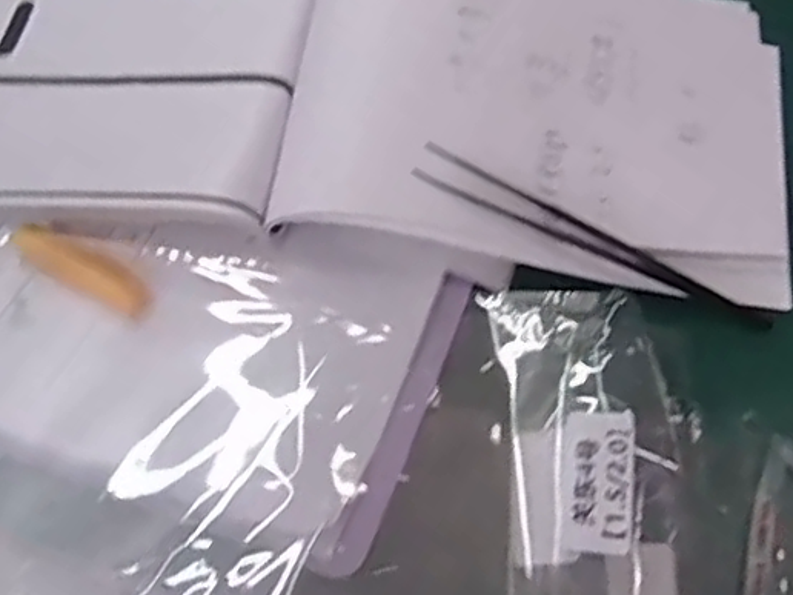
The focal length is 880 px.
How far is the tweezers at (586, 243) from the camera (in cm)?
29.9
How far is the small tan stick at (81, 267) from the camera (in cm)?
30.6
